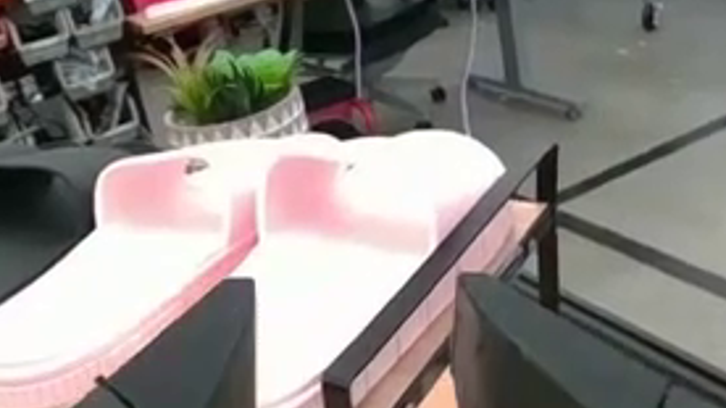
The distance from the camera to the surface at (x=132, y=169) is 42.6 centimetres.
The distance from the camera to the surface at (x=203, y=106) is 75.3 centimetres.
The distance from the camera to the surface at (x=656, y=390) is 7.6 centimetres.
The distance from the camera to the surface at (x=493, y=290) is 10.2 centimetres.
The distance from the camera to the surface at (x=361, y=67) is 339.1 centimetres.
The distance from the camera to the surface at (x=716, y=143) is 278.8 centimetres.
